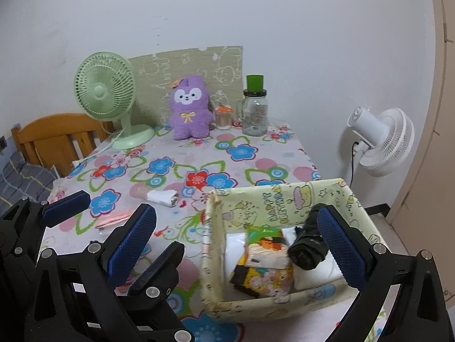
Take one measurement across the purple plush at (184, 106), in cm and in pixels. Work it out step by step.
True size ≈ 12.7 cm
Edge pixels: (170, 108), (208, 105)
Apparent size = sqrt((208 - 170)^2 + (108 - 105)^2) = 38 px
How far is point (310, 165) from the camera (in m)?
0.467
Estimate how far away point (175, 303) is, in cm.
19.2
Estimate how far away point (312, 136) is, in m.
0.792
